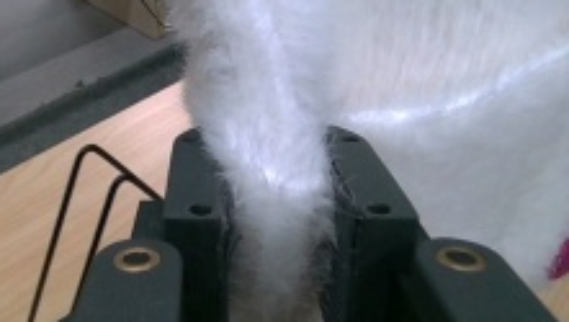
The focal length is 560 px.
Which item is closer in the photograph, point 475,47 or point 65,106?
point 475,47

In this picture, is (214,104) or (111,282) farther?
(214,104)

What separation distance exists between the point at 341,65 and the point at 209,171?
31 mm

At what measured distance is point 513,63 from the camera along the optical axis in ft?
0.404

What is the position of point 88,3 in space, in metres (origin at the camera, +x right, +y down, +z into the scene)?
(-0.707, -0.568, 1.924)

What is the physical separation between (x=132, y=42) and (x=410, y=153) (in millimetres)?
1747

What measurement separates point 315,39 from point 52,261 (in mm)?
369

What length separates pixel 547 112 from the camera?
134 millimetres

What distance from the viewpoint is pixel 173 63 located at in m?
1.726

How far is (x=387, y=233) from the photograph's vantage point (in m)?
0.076

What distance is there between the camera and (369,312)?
8.2 centimetres

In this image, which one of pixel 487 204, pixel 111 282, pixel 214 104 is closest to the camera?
pixel 111 282

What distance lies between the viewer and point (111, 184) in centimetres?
45.0

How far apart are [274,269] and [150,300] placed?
0.109ft

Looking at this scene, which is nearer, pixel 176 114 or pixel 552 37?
pixel 552 37

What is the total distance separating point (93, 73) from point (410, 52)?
1.622 metres

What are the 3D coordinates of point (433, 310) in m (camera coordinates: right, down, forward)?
(0.016, 0.016, 0.065)

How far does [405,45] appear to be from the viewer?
0.105 metres

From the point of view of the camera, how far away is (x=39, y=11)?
1.864 meters

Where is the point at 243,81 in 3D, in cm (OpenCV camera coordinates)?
(-0.7, -1.2, 8.6)

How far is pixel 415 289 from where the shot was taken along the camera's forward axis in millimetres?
70

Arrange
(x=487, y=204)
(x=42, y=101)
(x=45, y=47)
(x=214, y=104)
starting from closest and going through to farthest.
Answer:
(x=214, y=104) → (x=487, y=204) → (x=42, y=101) → (x=45, y=47)

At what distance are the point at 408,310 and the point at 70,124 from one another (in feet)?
4.904
